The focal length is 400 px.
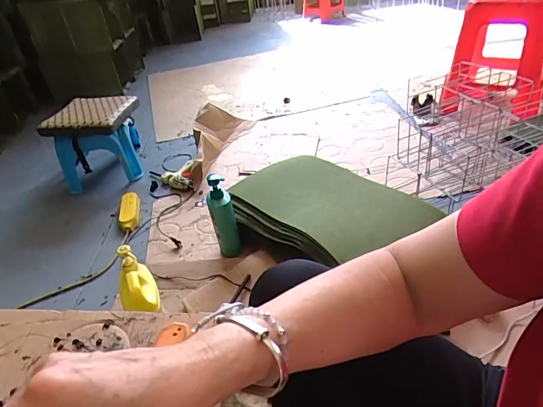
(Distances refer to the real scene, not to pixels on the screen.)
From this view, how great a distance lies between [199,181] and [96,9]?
1.16m

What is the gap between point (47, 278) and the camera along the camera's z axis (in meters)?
1.23

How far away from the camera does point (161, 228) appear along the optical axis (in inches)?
50.45

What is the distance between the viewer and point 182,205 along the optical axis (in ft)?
4.54

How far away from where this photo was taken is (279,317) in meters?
0.27

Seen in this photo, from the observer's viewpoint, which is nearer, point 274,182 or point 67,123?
point 274,182

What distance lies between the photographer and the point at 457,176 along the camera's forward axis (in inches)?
50.43

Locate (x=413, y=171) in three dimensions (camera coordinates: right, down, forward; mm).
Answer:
(479, -109, 1332)

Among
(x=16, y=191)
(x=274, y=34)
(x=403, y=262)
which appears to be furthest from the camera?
(x=274, y=34)

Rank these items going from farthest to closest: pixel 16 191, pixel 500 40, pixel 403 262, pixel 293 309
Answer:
1. pixel 500 40
2. pixel 16 191
3. pixel 403 262
4. pixel 293 309

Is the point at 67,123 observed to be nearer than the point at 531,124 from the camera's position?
No

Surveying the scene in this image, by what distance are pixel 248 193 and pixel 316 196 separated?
200mm

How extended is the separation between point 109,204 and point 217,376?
1.31 m

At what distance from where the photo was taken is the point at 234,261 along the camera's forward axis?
43.75 inches

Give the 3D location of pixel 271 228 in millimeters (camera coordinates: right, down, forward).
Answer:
(1, 66, 1059)

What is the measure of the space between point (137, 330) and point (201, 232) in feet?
2.30

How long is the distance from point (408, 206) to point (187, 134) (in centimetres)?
112.4

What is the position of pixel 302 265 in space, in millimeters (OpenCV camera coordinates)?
(39, 79, 501)

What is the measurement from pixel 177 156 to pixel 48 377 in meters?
1.53

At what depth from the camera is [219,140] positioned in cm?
166.6

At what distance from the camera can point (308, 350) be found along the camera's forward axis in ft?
0.92

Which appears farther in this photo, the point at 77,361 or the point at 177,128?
the point at 177,128

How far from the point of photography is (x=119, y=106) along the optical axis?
1.47m
